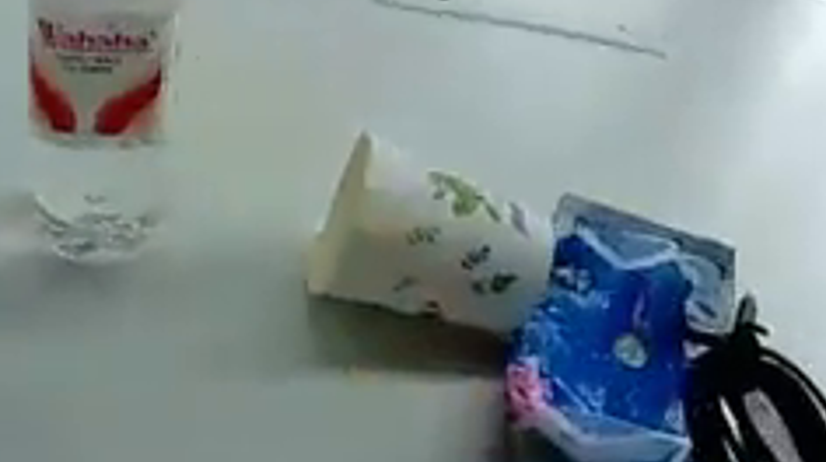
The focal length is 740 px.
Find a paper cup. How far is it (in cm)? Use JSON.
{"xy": [421, 243], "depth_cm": 25.6}
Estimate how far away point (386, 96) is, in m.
0.430
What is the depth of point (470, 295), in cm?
26.7
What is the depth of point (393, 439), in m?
0.259
